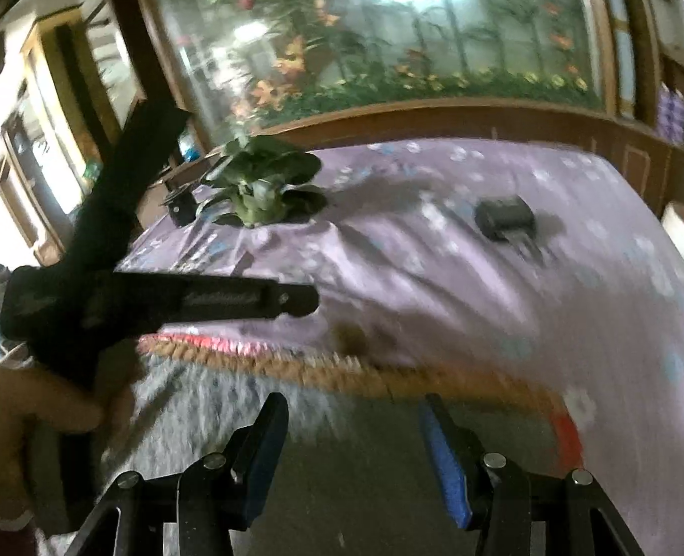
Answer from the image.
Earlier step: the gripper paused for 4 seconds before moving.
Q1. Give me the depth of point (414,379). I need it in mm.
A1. about 156 mm

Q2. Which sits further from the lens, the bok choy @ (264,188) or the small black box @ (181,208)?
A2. the small black box

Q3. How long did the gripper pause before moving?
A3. The gripper paused for 4 seconds.

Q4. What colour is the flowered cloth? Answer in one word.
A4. Purple

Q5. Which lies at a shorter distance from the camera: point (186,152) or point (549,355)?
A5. point (549,355)

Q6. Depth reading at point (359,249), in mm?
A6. about 276 mm

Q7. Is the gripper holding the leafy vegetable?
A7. No, the leafy vegetable is resting on the cloth.

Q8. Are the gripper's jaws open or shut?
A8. Open

